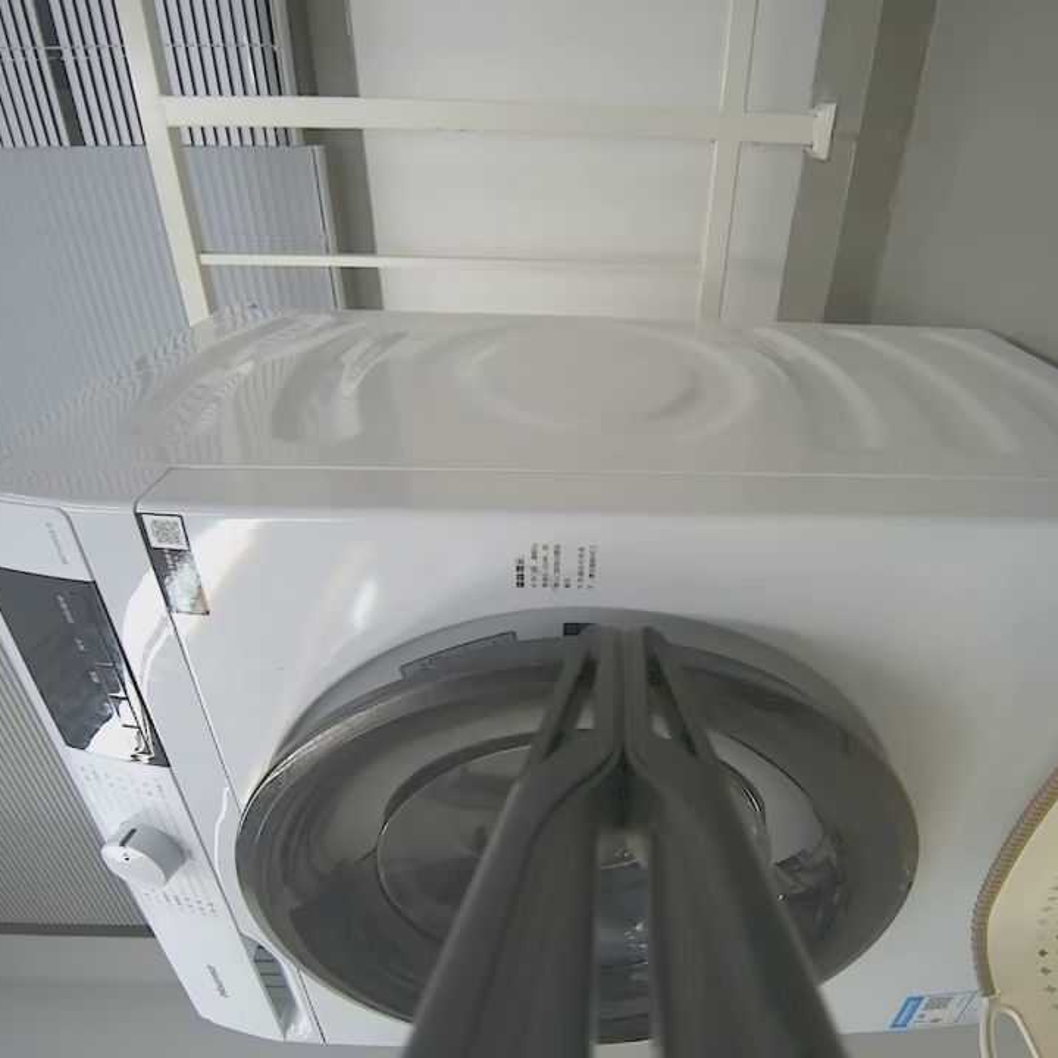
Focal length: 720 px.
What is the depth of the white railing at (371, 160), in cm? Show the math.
Physical size ≈ 79.0 cm
Endpoints: (150, 160), (738, 160)
Size in pixels = 738 − 150 = 588 px
Distance = focal length × physical size ÷ size in pixels = 720 × 79.0 ÷ 588 = 96.7 cm
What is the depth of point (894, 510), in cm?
39.4
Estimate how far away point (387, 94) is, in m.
1.003
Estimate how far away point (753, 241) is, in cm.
110.5
